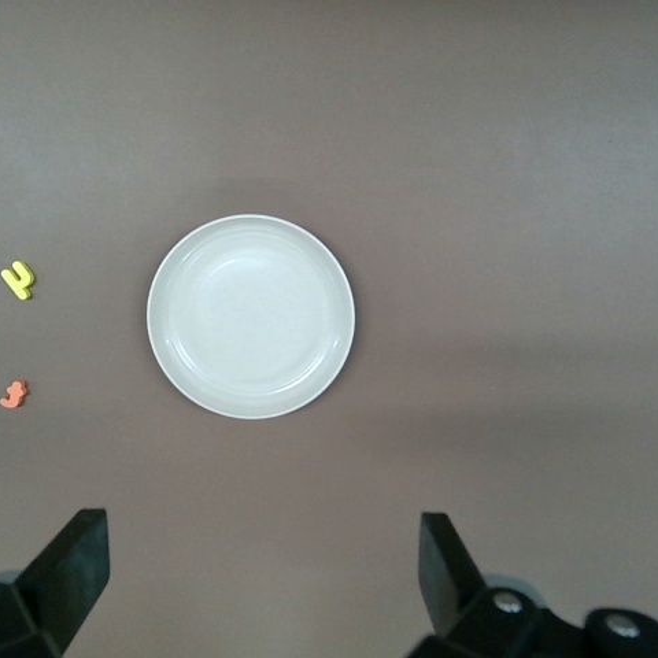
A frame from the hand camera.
Prompt: Tell me how far into the scene the beige plate near 252,315 sits, measured from the camera. Reply in plain English.
Response: The beige plate near 252,315 lies at roughly 20.7 in from the camera.

Prompt: Is the beige plate near 252,315 small enough across to fit a 4 in opening?
Response: no

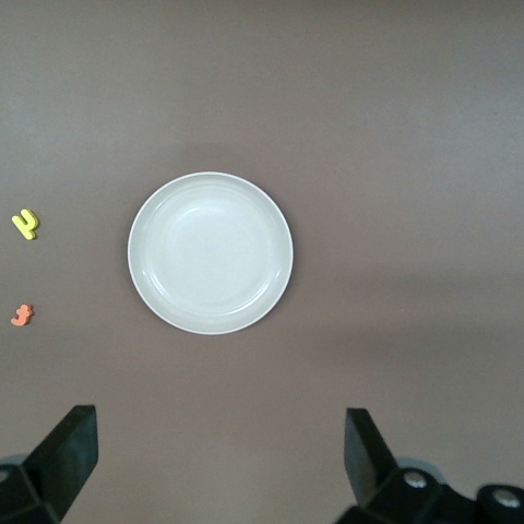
Prompt: Tell me how far into the scene the beige plate near 209,252 sits, measured from the camera. Reply in plain English.
Response: The beige plate near 209,252 lies at roughly 20.8 in from the camera.

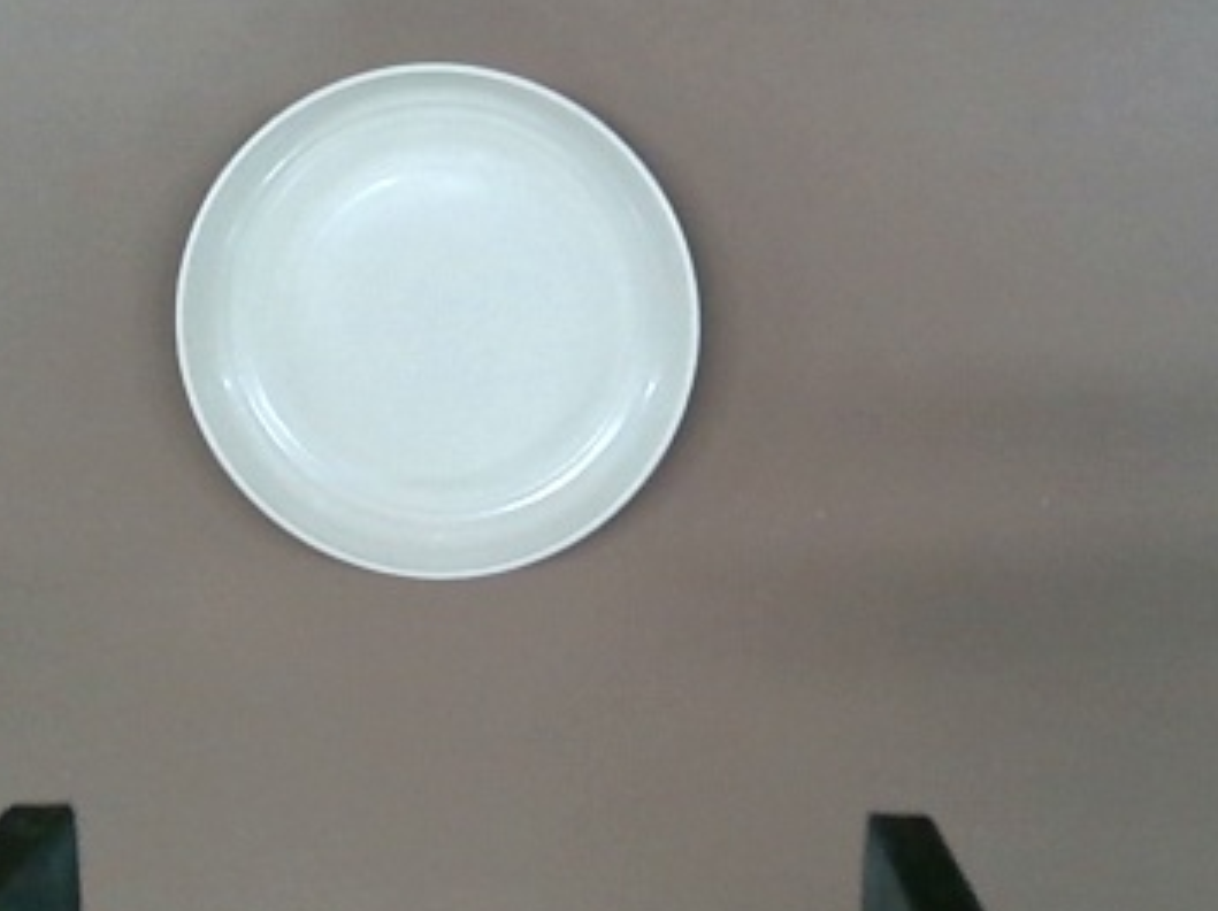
Prompt: Tell me how far into the scene the beige plate near 443,319 sits, measured from the camera. Reply in plain English.
Response: The beige plate near 443,319 lies at roughly 20.7 in from the camera.

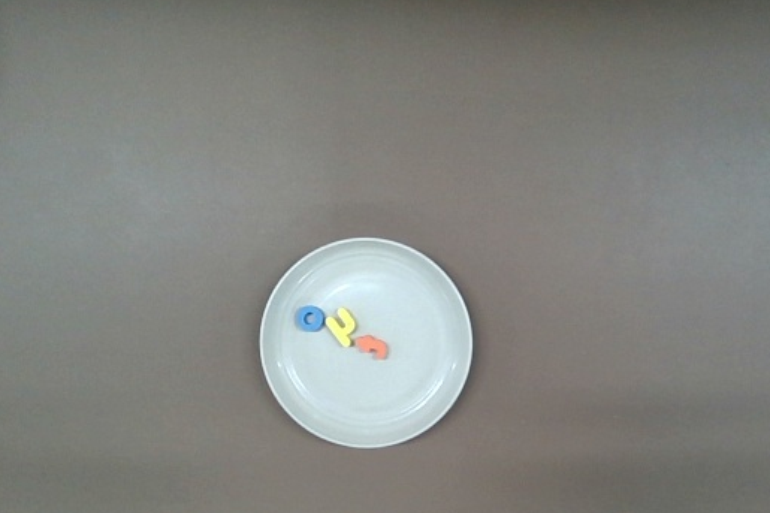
Prompt: Tell me how far into the scene the beige plate near 429,404 sits, measured from the camera. Reply in plain English.
Response: The beige plate near 429,404 lies at roughly 22.2 in from the camera.

